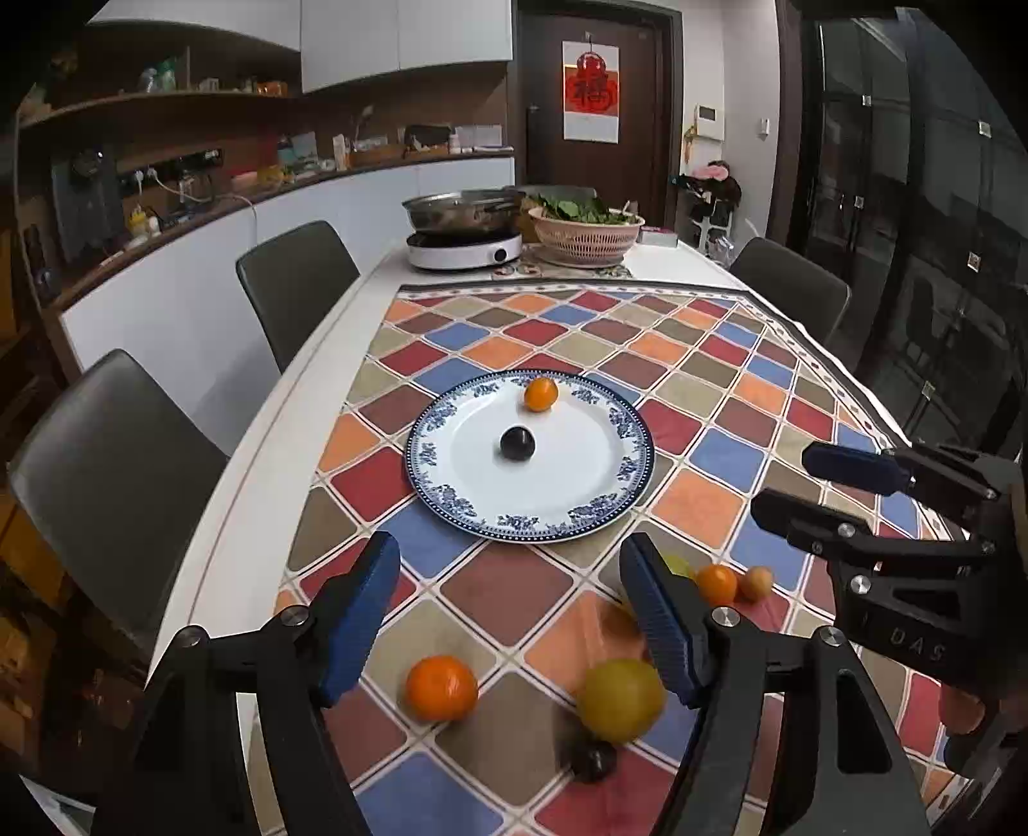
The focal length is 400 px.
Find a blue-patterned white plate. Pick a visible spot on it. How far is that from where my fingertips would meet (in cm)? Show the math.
Where the fingertips would meet: pixel (508, 540), depth ≈ 13.1 cm
Blue-patterned white plate: pixel (579, 477), depth ≈ 32.4 cm
Ahead = object depth - fingertip depth = 32.4 - 13.1 = 19.3 cm
Right of the fingertips ≈ 5.9 cm
Down from the fingertips ≈ -0.2 cm
Straight-line distance = √(ahead² + right² + down²) = √(19.3² + 5.9² + (-0.2)²) = 20.2 cm
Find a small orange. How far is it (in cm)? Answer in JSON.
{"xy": [540, 393], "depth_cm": 38.2}
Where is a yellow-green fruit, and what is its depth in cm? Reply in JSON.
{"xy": [619, 699], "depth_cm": 15.8}
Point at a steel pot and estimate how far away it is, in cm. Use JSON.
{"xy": [462, 215], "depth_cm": 66.2}
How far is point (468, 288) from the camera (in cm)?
67.2
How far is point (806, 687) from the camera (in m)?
0.056
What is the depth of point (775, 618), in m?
0.216
